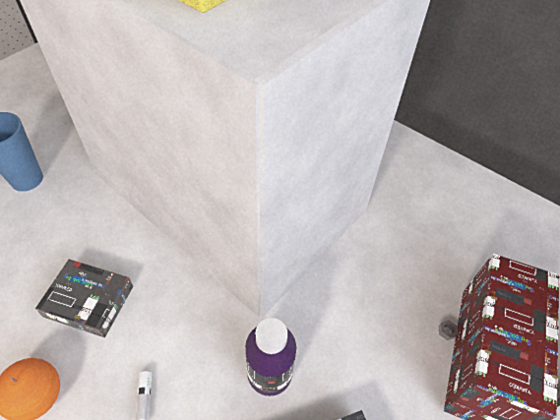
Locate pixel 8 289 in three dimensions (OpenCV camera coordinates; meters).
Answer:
(-0.346, 0.101, 0.574)

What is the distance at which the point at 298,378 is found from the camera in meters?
0.523

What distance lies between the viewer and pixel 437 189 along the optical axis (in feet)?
2.280

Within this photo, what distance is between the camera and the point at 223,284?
0.582m

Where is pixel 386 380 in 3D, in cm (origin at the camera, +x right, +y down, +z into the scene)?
(12.0, 19.3, 52.5)

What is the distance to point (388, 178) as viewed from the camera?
2.312 feet

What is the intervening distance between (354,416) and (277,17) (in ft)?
1.249

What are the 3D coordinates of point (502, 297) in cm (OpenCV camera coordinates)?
(23.2, 9.1, 48.3)

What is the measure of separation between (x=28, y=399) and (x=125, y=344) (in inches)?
4.49

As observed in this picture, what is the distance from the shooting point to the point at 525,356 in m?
0.447

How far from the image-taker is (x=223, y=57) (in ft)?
0.970

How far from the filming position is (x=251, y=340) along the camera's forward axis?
1.477 ft

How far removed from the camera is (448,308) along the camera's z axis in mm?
580

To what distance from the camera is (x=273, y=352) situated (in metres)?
0.429
